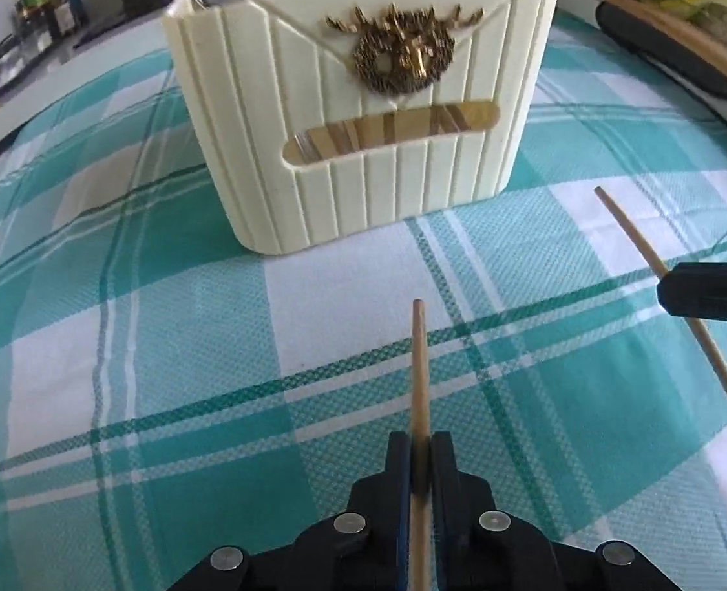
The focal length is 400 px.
the spot at pixel 105,160 distance from the spot at pixel 686,458 (cm) = 44.4
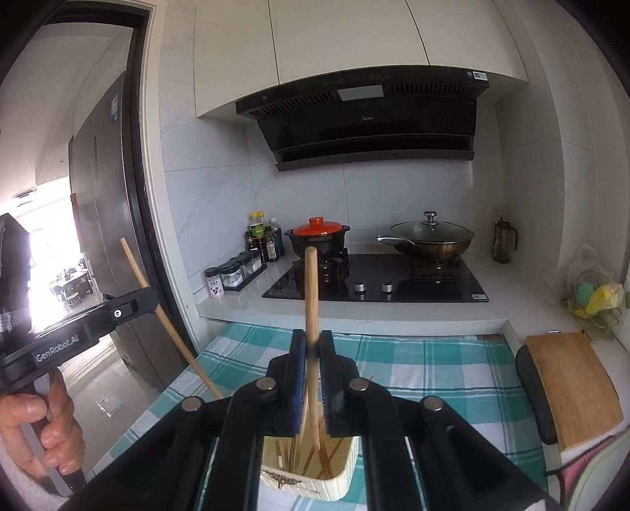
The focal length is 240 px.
the spot at pixel 328,313 distance from the spot at pixel 233,372 (cm) = 31.3
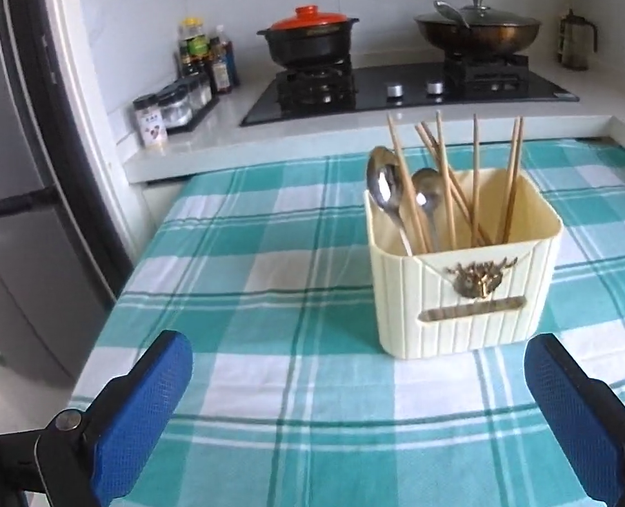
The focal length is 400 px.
the spot at pixel 602,156 distance from the spot at pixel 321,70 (cm) = 65.9
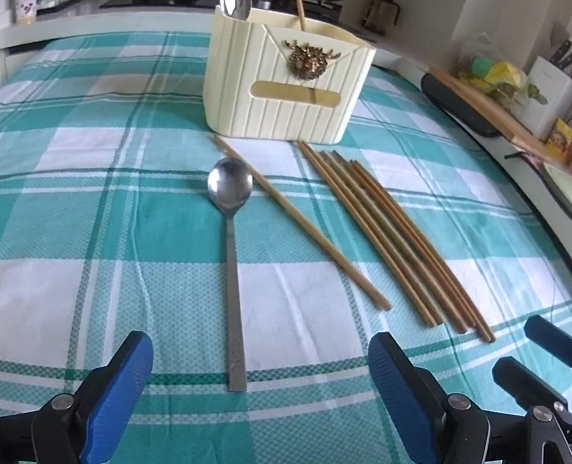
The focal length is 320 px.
the spot at pixel 318,245 distance from the spot at pixel 500,236 (cm) = 27.3
